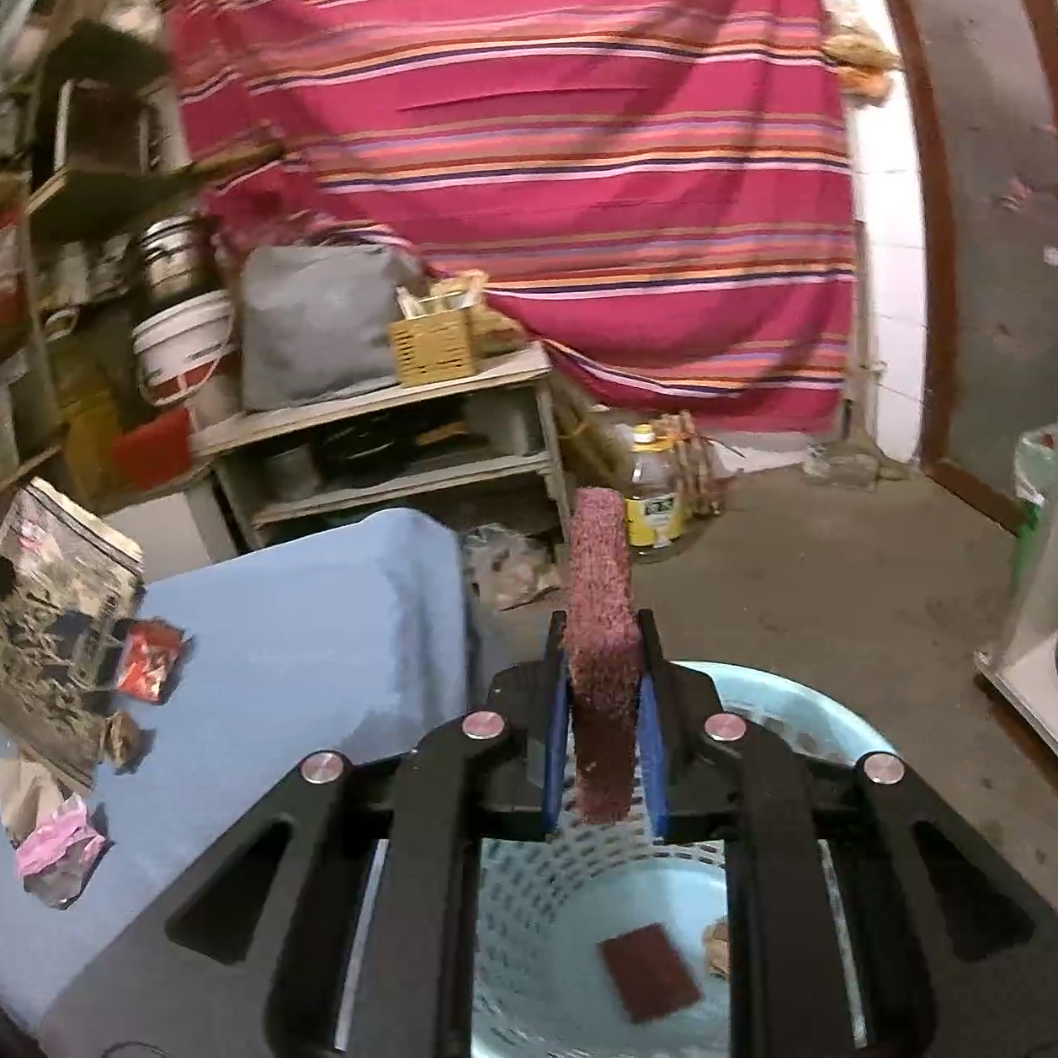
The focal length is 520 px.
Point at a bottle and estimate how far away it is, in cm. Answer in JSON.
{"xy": [654, 508], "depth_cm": 125.0}
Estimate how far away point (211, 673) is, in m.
0.346
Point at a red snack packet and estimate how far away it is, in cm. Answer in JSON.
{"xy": [158, 645], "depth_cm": 34.0}
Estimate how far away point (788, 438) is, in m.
1.593
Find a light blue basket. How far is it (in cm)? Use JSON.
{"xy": [533, 919], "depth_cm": 28.4}
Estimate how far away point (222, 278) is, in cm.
100.5
